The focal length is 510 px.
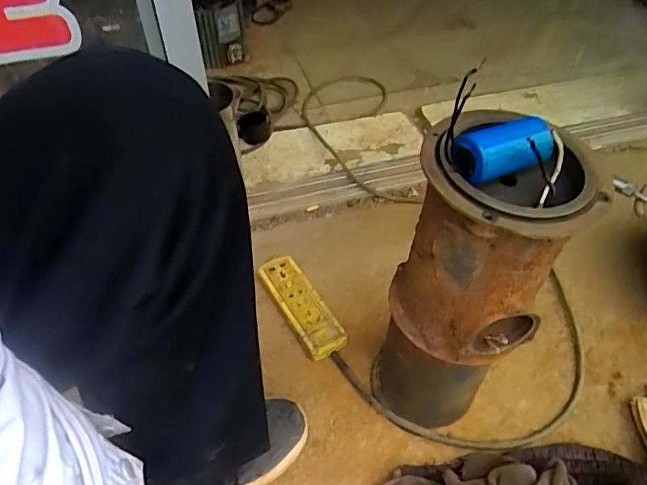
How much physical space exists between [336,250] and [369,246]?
5.4cm

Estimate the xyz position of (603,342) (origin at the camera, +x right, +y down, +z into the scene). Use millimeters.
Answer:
(401, 144, 738)

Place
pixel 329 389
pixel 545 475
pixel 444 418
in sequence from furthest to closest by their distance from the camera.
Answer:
pixel 329 389, pixel 444 418, pixel 545 475

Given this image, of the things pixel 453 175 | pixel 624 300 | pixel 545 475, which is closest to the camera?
pixel 453 175

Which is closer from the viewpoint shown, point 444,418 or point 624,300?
point 444,418

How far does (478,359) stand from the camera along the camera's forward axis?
506 mm

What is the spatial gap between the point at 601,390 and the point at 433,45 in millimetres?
684

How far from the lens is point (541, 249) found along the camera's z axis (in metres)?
0.402

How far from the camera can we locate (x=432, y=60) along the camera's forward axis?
102.5cm

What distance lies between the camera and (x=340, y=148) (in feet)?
3.397

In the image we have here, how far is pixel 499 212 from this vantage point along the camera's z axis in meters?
0.373

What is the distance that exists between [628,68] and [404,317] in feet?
3.290

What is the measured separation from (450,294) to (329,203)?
515 mm

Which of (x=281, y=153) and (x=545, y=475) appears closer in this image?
(x=545, y=475)

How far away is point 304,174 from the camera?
1.000 m

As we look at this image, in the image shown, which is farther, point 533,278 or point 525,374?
point 525,374

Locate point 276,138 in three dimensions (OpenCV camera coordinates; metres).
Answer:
(-0.096, -0.212, 1.044)

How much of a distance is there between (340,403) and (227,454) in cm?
20.9

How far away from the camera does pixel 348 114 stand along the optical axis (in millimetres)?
1094

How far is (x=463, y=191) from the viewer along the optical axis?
0.388 metres

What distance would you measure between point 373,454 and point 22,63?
0.681 meters

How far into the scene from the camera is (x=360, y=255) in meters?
0.831

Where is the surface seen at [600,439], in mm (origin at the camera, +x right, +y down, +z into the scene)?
(349, 248, 648)
